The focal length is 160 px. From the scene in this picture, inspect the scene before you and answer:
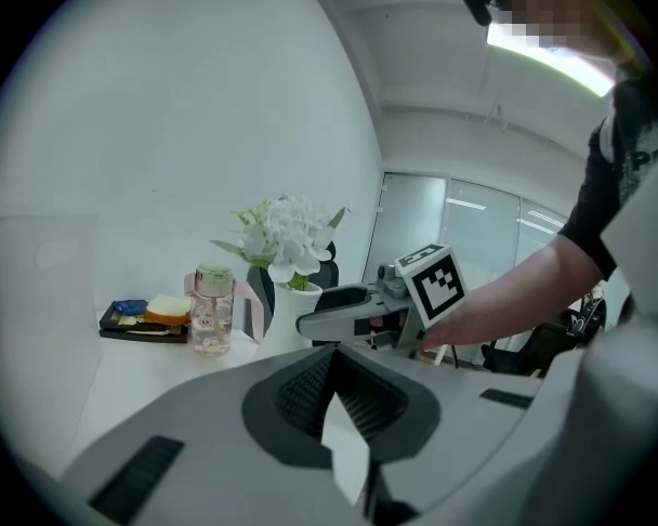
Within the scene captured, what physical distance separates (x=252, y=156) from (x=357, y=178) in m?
1.126

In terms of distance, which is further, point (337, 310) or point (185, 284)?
point (185, 284)

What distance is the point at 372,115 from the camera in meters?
1.870

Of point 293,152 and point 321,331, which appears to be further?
point 293,152

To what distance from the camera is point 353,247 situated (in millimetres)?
1722

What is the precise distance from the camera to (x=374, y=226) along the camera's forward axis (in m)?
2.193

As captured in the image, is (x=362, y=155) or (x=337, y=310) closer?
(x=337, y=310)

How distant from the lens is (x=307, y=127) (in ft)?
2.295

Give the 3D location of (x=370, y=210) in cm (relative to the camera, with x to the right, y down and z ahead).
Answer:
(52.7, -66.9, 198.0)

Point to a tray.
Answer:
(148, 320)

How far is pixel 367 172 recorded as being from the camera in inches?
63.22

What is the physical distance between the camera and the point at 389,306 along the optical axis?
16.1 cm

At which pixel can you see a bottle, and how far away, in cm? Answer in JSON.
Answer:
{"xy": [213, 312], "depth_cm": 25.9}

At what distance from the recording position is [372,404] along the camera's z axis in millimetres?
64

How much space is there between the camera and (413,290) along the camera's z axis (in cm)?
14.5

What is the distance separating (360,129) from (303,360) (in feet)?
5.704

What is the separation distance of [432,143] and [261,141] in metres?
2.474

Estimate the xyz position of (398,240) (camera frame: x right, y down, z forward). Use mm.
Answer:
(934, -299, 2070)

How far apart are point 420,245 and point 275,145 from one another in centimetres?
199.1
